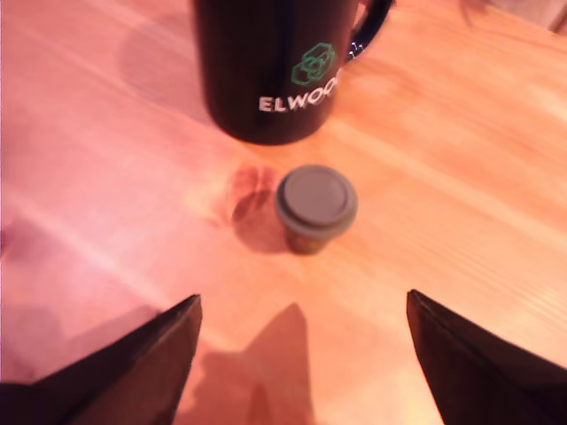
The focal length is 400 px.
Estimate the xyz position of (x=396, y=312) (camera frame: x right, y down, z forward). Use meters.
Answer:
(0.052, 0.046, 0.189)

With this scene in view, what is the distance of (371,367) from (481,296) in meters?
0.067

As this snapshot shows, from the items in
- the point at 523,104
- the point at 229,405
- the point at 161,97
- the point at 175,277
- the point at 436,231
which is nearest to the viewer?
the point at 229,405

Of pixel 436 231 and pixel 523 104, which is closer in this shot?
pixel 436 231

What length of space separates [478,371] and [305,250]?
0.371 ft

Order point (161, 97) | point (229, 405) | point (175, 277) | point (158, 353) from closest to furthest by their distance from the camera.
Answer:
point (158, 353)
point (229, 405)
point (175, 277)
point (161, 97)

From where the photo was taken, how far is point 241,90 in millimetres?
192

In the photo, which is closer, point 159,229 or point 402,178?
point 159,229

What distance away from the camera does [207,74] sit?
200mm

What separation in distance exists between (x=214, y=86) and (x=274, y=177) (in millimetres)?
55

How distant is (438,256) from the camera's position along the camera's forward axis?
0.204 meters

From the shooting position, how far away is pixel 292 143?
8.97 inches

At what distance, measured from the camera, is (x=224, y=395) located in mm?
167

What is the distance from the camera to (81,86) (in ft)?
0.763

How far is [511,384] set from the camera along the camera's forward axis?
0.074 meters

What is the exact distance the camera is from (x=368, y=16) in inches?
9.33

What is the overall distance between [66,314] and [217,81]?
0.418ft

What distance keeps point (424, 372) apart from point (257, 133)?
14.7 cm

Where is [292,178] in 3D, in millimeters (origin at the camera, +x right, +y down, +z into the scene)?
(3, -16, 169)

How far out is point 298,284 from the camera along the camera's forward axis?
0.191 metres

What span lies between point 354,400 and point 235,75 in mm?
154

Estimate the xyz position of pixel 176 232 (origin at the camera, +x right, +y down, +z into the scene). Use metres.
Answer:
(-0.054, 0.008, 0.198)
